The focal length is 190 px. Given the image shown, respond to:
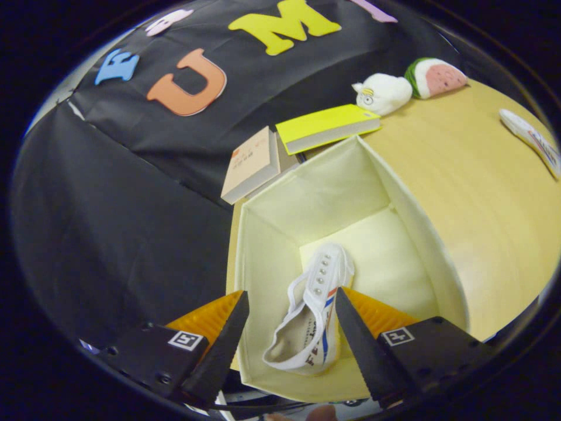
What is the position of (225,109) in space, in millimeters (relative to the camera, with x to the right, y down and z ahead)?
(-223, -454, 615)

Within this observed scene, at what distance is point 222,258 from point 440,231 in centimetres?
84.1

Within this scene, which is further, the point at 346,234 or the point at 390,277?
the point at 346,234

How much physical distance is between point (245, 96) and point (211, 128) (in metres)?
0.204

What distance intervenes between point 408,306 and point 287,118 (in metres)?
0.761

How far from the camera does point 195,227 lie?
0.796 m

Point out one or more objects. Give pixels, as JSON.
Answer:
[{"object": "worktop", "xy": [496, 193]}, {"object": "open storage box", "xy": [437, 251]}]

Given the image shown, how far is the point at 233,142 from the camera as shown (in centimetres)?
72.9

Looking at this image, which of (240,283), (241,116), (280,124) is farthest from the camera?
(241,116)

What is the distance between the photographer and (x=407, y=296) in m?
0.191

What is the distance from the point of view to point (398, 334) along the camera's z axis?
2.24 inches

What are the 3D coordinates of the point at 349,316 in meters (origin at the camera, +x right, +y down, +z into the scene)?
(0.045, 0.082, 0.101)

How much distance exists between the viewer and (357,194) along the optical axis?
0.873ft

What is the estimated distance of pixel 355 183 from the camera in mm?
250

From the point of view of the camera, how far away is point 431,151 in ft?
0.924

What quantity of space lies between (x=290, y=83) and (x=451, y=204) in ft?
2.222

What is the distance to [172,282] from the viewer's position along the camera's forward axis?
62.6 cm

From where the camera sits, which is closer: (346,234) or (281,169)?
(346,234)
